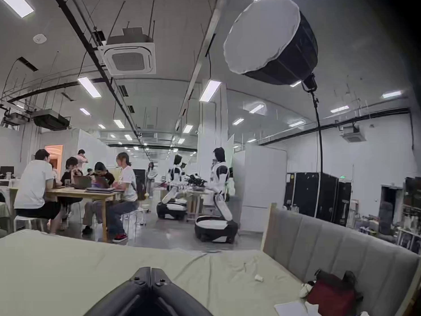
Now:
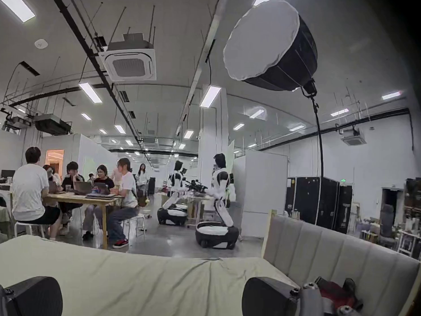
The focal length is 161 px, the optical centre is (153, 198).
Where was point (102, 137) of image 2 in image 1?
[101, 132]
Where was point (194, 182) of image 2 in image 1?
[193, 176]
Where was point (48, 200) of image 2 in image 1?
[49, 195]
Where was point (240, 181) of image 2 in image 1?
[239, 175]
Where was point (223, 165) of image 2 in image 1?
[223, 159]
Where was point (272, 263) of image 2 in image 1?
[272, 256]
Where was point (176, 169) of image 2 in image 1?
[175, 163]
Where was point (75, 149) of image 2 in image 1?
[74, 144]
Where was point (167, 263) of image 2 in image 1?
[168, 255]
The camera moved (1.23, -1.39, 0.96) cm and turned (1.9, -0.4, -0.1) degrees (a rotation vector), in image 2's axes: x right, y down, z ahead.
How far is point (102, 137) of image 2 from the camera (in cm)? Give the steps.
Match in image 1: (101, 132)
Lens distortion: too large to triangulate
Depth by eye ~ 802.9 cm
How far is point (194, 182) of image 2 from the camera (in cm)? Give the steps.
Match in image 1: (193, 176)
Lens distortion: small
Without the rotation = (193, 176) rotated by (-1.9, 0.4, 0.1) degrees = (194, 181)
Disparity in y = 181 - 182 = -1 px, too small to triangulate
Depth by eye ~ 236.3 cm
